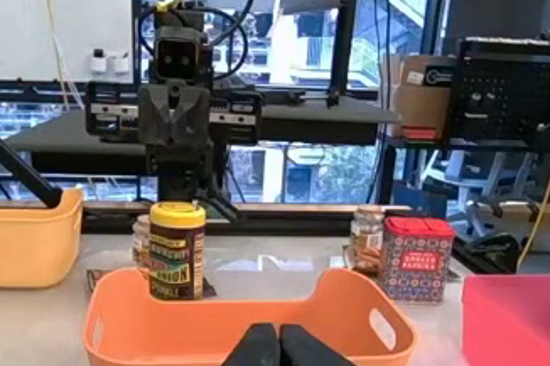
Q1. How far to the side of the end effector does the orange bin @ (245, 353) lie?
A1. To be in line with the orange bin @ (245, 353), the fingertips should slide 0.8cm to the left.

